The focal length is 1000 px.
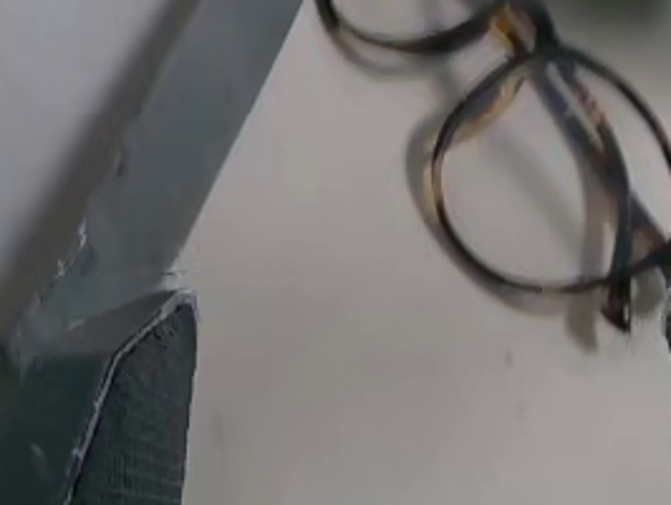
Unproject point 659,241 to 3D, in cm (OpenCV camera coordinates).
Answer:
(7.5, -0.3, 22.9)

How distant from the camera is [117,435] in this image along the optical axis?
0.075 meters

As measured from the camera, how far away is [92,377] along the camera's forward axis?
0.076 meters

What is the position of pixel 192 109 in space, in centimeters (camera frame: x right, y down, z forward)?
(-2.5, -2.5, 17.5)

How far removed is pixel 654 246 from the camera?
227 mm

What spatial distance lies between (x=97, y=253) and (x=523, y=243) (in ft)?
0.356

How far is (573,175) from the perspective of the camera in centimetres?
23.8

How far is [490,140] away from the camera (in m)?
0.240

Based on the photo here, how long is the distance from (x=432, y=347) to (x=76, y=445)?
144 millimetres

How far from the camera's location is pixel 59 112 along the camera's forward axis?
21.1 centimetres

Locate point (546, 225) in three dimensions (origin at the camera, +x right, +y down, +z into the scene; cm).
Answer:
(4.8, -0.6, 22.9)

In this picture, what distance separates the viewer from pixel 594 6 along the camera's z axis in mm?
267

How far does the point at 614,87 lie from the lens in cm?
25.4

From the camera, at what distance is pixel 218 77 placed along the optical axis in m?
0.182

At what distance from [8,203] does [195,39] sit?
0.052 meters
